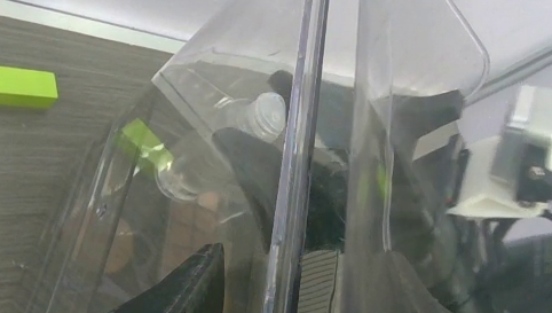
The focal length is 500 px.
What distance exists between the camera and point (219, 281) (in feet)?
0.415

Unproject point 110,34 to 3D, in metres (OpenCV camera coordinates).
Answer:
(-0.171, -0.125, 0.531)

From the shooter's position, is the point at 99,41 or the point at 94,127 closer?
the point at 94,127

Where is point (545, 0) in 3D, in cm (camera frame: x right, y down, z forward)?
(39.8, -22.9, 72.7)

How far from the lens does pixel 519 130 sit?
23.2cm

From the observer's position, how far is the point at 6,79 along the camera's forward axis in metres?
0.415

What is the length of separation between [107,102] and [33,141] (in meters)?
0.086

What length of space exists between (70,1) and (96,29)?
3.4cm

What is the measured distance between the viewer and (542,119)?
0.761 ft

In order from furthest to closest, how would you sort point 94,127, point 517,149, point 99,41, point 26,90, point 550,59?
point 550,59, point 99,41, point 94,127, point 26,90, point 517,149

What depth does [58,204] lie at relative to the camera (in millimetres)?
424

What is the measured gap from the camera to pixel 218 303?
12.3cm

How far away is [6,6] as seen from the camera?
1.537 ft

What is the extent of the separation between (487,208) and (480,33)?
60.2 centimetres

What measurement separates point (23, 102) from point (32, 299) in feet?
0.543

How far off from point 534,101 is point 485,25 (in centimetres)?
57.2

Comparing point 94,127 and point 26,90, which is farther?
point 94,127

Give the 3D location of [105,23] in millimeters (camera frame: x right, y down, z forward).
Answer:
(-176, -137, 533)

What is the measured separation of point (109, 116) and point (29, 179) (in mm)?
103

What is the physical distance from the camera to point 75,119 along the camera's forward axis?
46.6 cm

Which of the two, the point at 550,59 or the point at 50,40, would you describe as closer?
the point at 50,40

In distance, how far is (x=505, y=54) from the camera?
34.17 inches

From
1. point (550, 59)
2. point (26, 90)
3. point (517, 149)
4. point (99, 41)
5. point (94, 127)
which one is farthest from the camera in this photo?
point (550, 59)
